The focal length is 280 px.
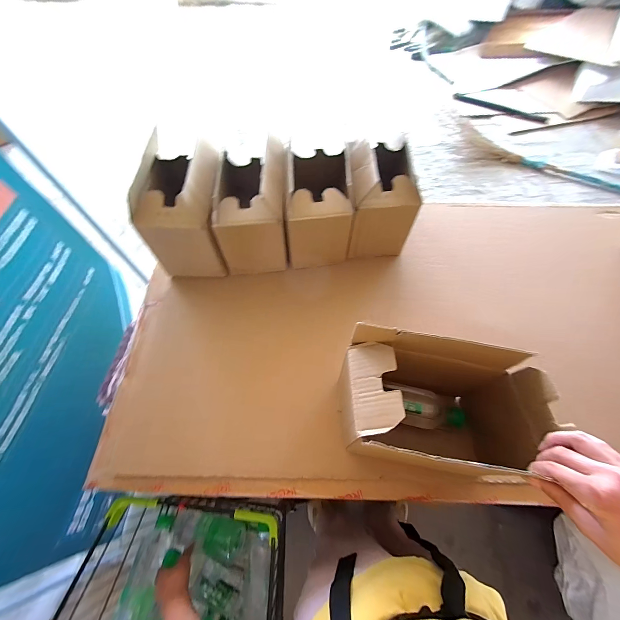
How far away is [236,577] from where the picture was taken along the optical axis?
643 millimetres

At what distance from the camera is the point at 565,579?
0.680m

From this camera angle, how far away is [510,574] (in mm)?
981

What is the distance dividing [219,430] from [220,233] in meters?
0.427

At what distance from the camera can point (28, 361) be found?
62.1 centimetres

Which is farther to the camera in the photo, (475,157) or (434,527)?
(475,157)

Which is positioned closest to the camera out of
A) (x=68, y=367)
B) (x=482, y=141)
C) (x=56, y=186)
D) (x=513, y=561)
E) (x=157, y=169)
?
(x=157, y=169)

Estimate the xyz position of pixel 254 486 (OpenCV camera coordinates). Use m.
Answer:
(-0.093, 0.297, 0.461)

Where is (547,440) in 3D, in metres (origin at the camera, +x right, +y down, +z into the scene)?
(0.262, 0.144, 0.300)

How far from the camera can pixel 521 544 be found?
991 mm

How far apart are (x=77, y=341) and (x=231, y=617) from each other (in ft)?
2.459

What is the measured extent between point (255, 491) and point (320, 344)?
0.379m

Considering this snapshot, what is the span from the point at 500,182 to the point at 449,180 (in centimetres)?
32.2

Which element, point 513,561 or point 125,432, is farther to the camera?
point 513,561

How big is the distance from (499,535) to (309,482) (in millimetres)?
1063

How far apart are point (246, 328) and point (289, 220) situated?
0.985 feet

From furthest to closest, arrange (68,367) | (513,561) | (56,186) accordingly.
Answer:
(513,561), (68,367), (56,186)

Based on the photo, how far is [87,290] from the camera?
75.3cm

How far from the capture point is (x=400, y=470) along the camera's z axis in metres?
0.468

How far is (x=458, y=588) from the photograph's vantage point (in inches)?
13.65

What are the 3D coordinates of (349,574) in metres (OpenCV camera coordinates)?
(0.060, 0.401, 0.410)

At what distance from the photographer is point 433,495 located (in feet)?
1.485
